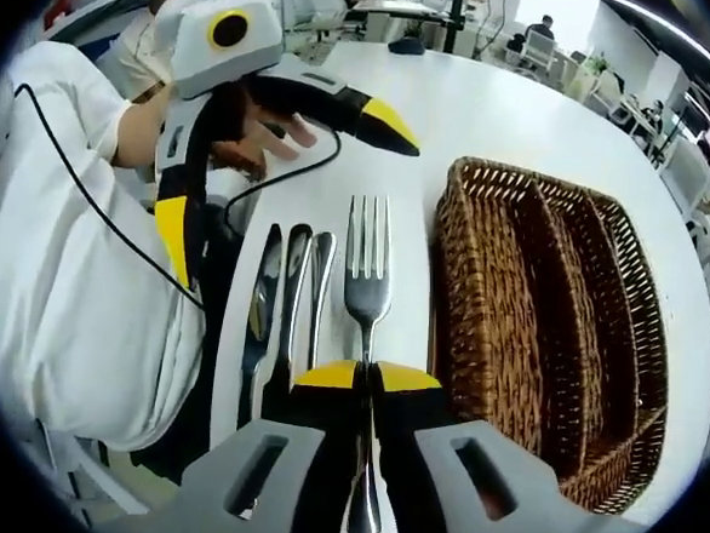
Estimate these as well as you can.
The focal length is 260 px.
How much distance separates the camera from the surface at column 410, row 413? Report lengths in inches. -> 2.7 in
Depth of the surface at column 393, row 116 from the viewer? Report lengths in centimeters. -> 11.4 cm
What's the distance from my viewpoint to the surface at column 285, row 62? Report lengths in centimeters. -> 11.2 cm
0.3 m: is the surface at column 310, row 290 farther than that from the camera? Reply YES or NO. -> NO
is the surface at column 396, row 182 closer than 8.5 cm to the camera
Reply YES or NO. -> NO
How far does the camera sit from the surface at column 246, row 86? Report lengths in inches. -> 4.6 in
